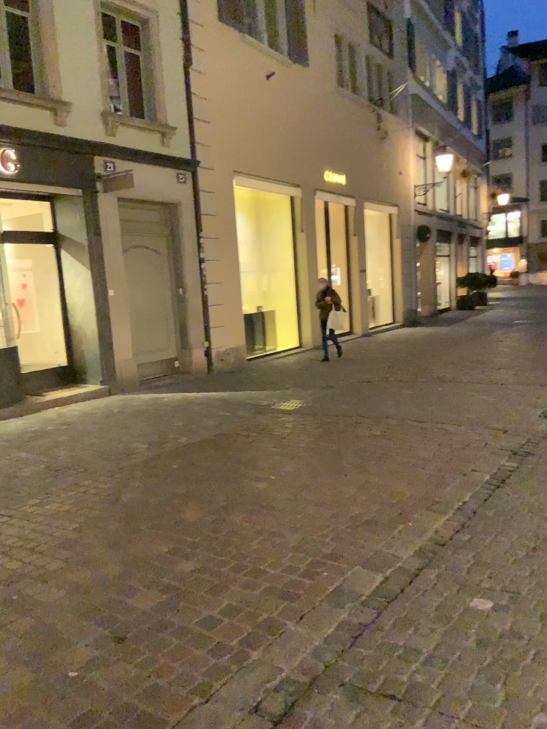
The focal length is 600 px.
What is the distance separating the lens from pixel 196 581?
2859mm

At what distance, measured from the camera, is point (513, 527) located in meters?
3.32

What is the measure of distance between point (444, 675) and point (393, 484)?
81.9 inches

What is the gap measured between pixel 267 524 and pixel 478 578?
1236 millimetres

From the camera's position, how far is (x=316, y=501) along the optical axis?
12.7ft

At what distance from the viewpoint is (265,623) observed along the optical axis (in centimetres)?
247

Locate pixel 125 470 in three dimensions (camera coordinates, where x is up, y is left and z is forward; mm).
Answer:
(-892, 1156, 4746)

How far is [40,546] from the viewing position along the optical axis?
133 inches

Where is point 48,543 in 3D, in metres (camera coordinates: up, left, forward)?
(-1.06, 1.27, 3.42)

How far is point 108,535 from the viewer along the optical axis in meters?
3.47

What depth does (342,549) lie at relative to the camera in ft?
10.3

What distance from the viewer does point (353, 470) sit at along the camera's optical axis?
4.48 meters

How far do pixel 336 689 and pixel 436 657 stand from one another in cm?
39

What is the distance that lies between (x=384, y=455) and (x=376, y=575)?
79.9 inches

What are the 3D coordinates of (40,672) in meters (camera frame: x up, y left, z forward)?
(-1.16, 0.86, 2.22)

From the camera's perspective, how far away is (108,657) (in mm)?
2287
